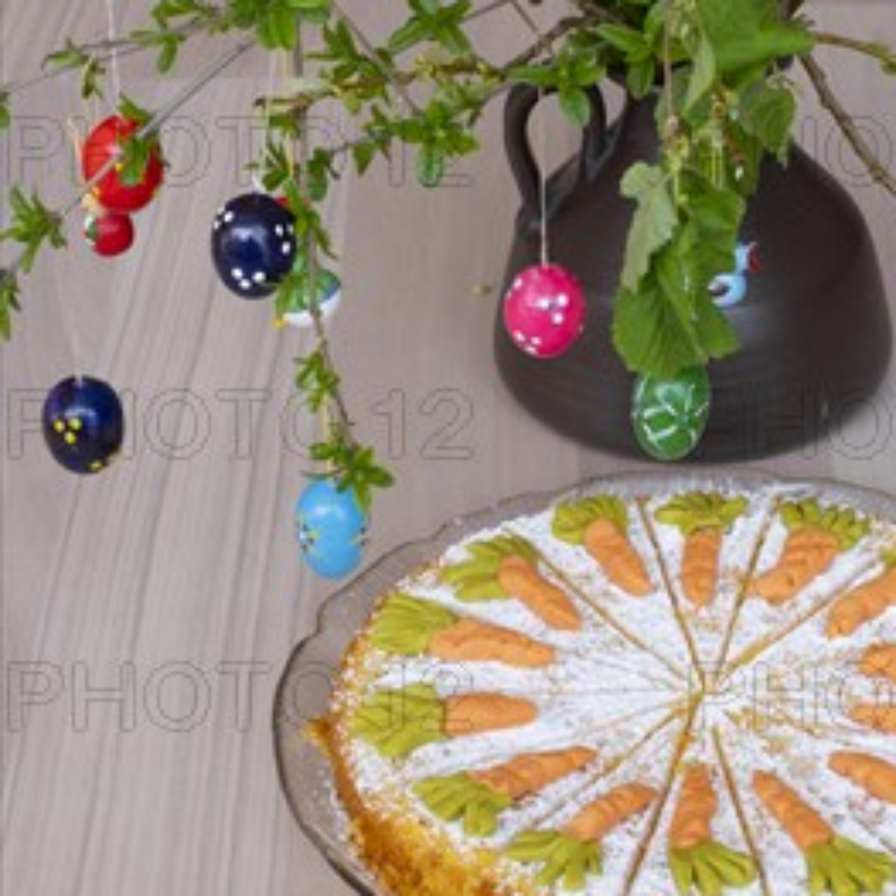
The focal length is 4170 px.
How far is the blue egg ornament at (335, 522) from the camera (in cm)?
135.6
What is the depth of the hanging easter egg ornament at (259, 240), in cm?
126.2
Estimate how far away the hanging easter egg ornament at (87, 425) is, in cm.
129.0
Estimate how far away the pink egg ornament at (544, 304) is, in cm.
133.0
